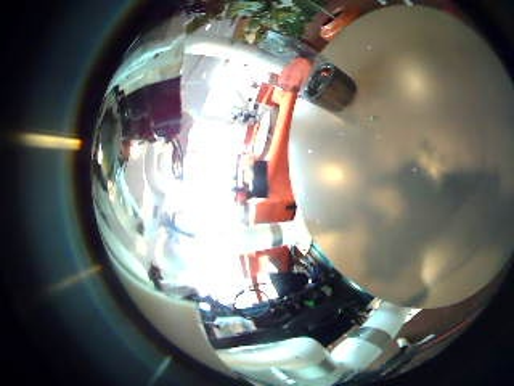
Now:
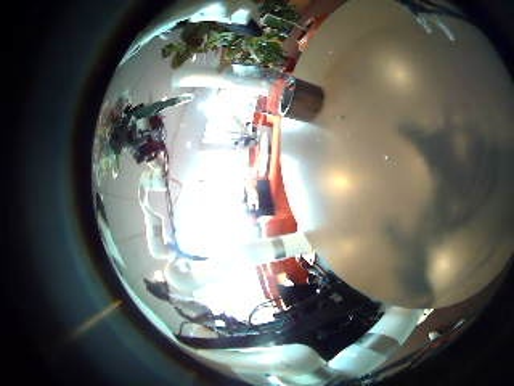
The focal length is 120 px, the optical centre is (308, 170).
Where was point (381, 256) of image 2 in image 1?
[386, 255]
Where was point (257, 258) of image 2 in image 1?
[253, 242]
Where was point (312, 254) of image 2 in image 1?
[307, 245]
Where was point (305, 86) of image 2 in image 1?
[342, 75]
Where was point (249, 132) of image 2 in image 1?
[250, 109]
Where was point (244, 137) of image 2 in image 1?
[244, 113]
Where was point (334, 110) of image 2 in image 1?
[364, 107]
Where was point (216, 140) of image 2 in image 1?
[214, 112]
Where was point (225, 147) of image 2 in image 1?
[223, 120]
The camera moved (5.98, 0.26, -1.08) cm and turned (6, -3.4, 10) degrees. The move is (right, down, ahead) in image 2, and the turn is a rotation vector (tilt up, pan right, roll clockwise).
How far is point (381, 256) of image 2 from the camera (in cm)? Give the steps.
Same point in image 1: (386, 255)
Lens distortion: too large to triangulate
Estimated depth ≈ 15.5 cm
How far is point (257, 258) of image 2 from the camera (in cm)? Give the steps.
Same point in image 1: (253, 242)
Lens distortion: too large to triangulate
Estimated depth ≈ 34.4 cm
